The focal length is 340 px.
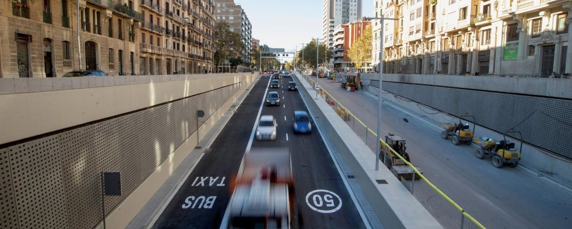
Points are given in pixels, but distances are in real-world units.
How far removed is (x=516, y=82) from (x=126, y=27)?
36.5 metres

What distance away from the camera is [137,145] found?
11898 mm

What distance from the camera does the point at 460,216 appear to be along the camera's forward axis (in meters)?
7.84

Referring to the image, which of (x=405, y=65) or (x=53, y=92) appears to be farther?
(x=405, y=65)

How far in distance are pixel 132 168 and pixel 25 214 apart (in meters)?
4.84

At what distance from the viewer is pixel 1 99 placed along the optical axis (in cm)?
591

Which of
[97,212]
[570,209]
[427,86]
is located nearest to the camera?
[97,212]

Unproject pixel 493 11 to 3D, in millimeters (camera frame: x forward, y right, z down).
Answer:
(39500, 24294, -12105)

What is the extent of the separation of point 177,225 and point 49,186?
4477 millimetres

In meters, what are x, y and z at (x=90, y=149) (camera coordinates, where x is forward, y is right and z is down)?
(8.78, -5.09, 0.90)

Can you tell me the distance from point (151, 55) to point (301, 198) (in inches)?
1618

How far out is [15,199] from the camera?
20.4ft

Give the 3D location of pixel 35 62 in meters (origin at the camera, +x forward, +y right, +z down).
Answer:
(22.02, -16.41, -3.41)

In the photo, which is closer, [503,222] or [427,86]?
[503,222]

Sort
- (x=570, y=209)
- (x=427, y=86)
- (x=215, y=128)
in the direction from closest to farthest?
(x=570, y=209)
(x=215, y=128)
(x=427, y=86)

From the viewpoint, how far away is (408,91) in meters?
43.5

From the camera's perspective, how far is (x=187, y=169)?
16.4 metres

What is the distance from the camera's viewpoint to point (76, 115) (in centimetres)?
824

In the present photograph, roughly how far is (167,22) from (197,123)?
128 feet

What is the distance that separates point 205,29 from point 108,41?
49.3 meters

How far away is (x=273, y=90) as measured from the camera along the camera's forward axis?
5906 centimetres

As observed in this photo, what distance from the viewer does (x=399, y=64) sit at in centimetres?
7156
